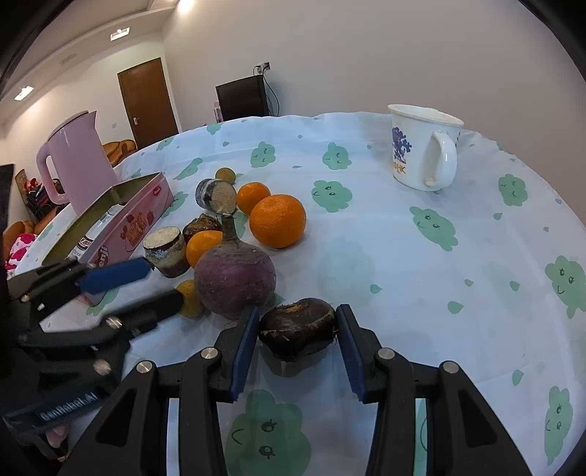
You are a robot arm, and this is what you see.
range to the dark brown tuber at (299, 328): 3.9 inches
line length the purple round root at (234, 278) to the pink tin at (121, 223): 7.4 inches
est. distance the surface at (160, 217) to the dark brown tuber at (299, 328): 10.2 inches
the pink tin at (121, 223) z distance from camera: 7.7 inches
